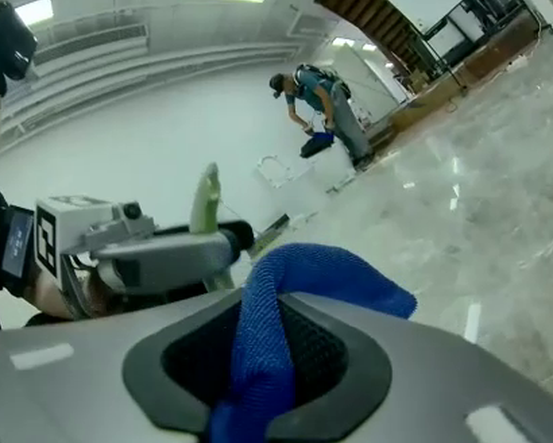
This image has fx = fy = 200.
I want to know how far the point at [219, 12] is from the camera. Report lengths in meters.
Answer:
1.768 meters.
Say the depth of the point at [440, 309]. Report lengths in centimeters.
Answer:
32.8 centimeters.
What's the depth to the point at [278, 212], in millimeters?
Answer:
2496 millimeters.
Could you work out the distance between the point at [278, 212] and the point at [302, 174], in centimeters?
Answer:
85.6 centimeters.
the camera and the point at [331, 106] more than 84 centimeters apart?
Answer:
Yes.
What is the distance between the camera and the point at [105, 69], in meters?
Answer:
1.313 meters.
